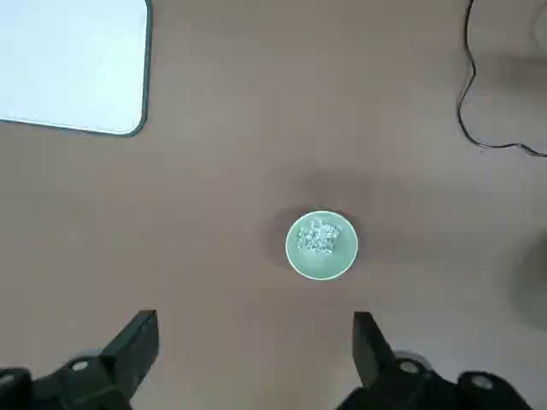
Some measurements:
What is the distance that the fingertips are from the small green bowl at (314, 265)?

about 439 mm

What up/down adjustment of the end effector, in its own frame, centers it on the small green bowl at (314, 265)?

down by 101 mm

